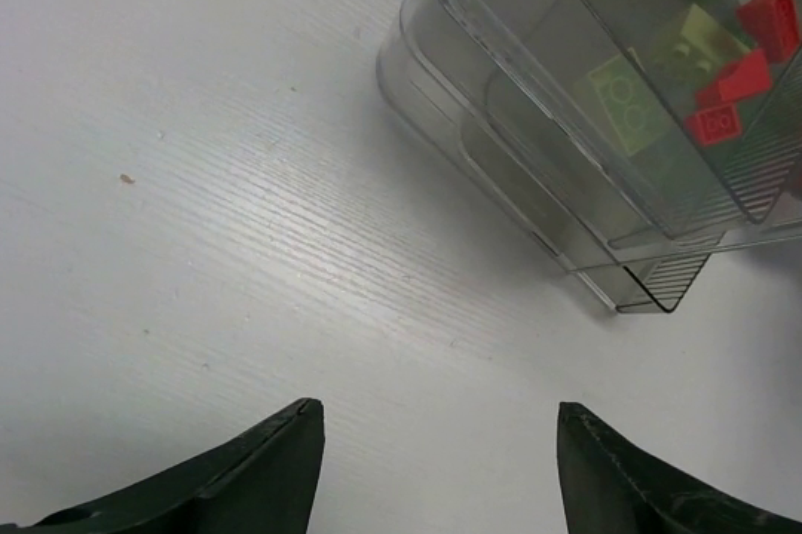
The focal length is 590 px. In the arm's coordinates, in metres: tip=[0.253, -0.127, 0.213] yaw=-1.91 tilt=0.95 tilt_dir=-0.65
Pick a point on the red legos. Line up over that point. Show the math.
Red legos: pixel (732, 83)
Where the gripper would land: (316, 378)
Error right in the image ≈ 0.176 m
Error up in the image ≈ 0.144 m
Image right, in the arm's axes = (cos(yaw), sin(yaw)) = (cos(-1.91), sin(-1.91)) = (-0.333, -0.943)
Image up, in the arm's axes = (-sin(yaw), cos(yaw)) = (0.943, -0.333)
Move = error right * image right + error up * image up = 0.176 * (-0.333, -0.943) + 0.144 * (0.943, -0.333) = (0.077, -0.214) m
New position = tip + move = (0.253, -0.127) + (0.077, -0.214) = (0.330, -0.341) m
Distance to move = sqrt(0.077^2 + (-0.214)^2) = 0.227 m
Lined up already (within 0.02 m)? 0.227 >= 0.02, so no
